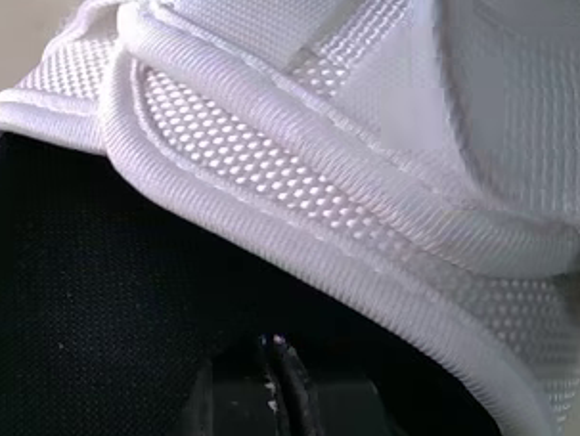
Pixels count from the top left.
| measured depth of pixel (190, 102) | 94 mm |
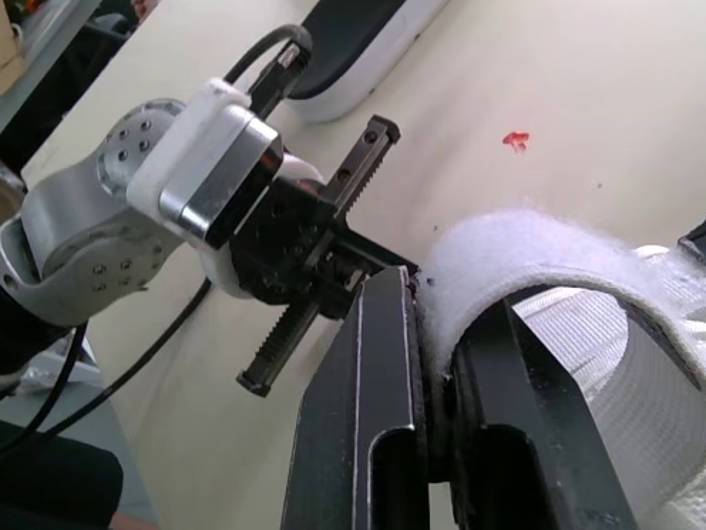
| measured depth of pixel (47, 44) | 935 mm |
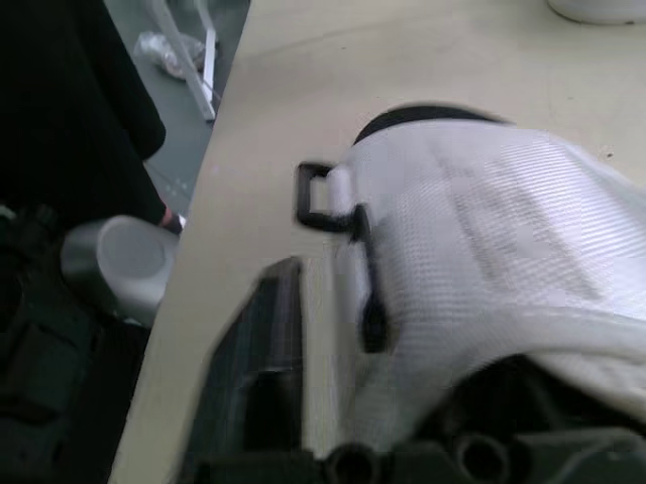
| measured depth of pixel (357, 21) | 269 mm |
